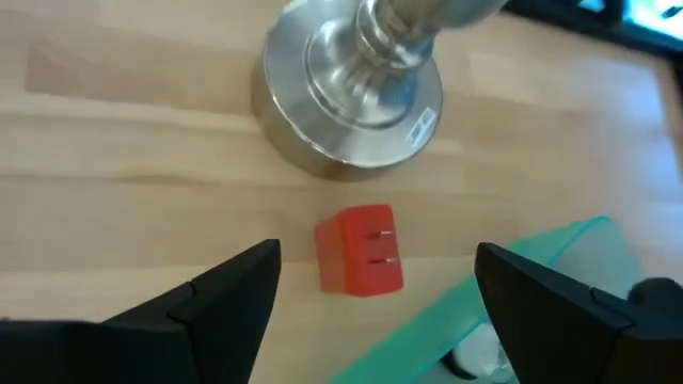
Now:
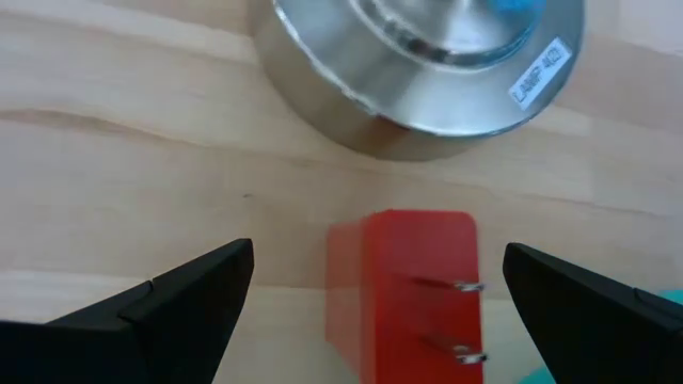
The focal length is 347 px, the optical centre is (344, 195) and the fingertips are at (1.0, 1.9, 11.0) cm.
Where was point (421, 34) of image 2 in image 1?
[353, 116]
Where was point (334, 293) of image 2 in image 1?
[323, 260]
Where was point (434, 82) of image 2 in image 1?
[364, 139]
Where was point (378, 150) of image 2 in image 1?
[339, 177]
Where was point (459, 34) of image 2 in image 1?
[373, 115]
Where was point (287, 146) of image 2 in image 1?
[283, 180]
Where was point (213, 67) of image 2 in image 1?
[233, 137]
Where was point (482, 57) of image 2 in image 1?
[388, 123]
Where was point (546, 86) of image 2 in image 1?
[425, 133]
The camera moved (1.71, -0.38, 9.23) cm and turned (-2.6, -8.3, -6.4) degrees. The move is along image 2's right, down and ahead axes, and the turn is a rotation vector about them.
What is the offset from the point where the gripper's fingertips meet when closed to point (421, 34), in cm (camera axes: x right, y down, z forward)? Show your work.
Same point in image 1: (353, 116)
Lens distortion: small
With the camera's turn undone = (353, 116) rotated by (2.6, 8.3, 6.4) degrees = (414, 102)
Disparity in y = 102 − 34 = 68 px
Pixels from centre = 102 − 195 = -93 px
Depth = (focal length × move down − pixels from centre × move ahead) / disparity = (347 × (-0.38) − (-93) × 9.23) / 68 = (-131.86 − (-858.39)) / 68 = 726.53 / 68 = 10.7 cm
Right of the camera = (x − centre x) × depth / focal length = (421 − 344) × 10.7 / 347 = 2.4 cm
Down from the camera = (y − centre y) × depth / focal length = (34 − 195) × 10.7 / 347 = -5.0 cm
Offset = (right, down, depth) − fingertips = (2.4, -5.0, 10.7) − (1.0, 1.9, 11.0) = (1.4, -6.9, -0.3) cm
Would closing now pinch that exact spot? no
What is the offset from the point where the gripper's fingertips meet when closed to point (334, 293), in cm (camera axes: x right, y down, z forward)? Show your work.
Same point in image 1: (323, 260)
Lens distortion: small
With the camera's turn undone = (323, 260) rotated by (2.6, 8.3, 6.4) degrees = (367, 244)
Disparity in y = 244 − 293 = -49 px
Pixels from centre = 244 − 195 = 49 px
Depth = (focal length × move down − pixels from centre × move ahead) / disparity = (347 × (-0.38) − 49 × 9.23) / (-49) = (-131.86 − 452.27) / (-49) = -584.13 / (-49) = 11.9 cm
Right of the camera = (x − centre x) × depth / focal length = (334 − 344) × 11.9 / 347 = -0.3 cm
Down from the camera = (y − centre y) × depth / focal length = (293 − 195) × 11.9 / 347 = 3.4 cm
Offset = (right, down, depth) − fingertips = (-0.3, 3.4, 11.9) − (1.0, 1.9, 11.0) = (-1.3, 1.5, 0.9) cm
Would closing now pinch that exact spot? maybe
